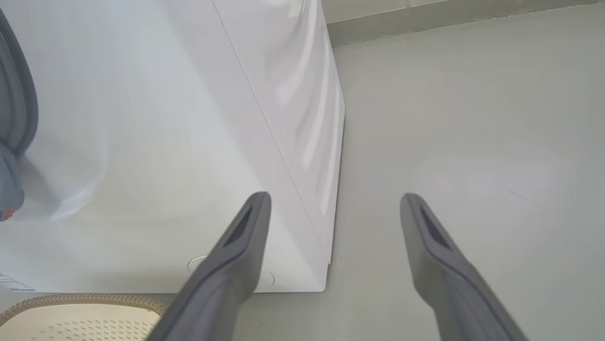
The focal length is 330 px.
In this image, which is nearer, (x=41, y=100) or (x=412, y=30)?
(x=41, y=100)

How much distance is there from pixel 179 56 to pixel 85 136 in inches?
5.63

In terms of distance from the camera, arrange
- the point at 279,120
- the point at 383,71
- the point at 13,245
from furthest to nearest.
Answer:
the point at 383,71, the point at 13,245, the point at 279,120

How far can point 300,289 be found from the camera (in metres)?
0.423

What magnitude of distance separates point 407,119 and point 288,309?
41.8 centimetres

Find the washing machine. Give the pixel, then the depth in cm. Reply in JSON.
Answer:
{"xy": [178, 76], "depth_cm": 20.8}

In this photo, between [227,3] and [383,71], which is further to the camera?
[383,71]

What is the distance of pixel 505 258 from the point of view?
397mm

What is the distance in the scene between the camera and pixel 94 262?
449 millimetres

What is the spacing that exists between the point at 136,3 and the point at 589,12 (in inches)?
38.08

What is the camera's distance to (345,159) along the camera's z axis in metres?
0.619

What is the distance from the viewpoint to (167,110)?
0.758ft

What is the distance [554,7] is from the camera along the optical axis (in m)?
0.777

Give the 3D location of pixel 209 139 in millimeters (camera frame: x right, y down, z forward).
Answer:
(-66, -22, 243)

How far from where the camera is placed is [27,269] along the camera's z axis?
0.512 metres

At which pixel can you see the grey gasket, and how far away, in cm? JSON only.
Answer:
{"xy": [11, 76], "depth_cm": 26.0}

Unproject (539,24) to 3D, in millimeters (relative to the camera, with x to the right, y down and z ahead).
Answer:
(559, -345, 742)

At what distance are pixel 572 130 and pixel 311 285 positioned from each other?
1.581 feet

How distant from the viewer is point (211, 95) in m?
0.218
